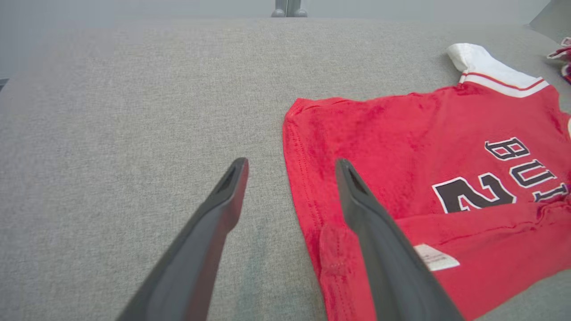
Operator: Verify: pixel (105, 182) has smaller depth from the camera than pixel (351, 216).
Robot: No
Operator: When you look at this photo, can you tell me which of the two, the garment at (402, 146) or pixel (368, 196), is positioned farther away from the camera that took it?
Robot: The garment at (402, 146)
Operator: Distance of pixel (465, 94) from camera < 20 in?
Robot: Yes
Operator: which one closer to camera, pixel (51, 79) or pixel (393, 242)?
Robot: Pixel (393, 242)
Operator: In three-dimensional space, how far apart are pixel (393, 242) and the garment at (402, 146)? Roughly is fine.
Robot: 7 in
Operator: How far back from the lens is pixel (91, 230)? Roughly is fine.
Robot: 7 in
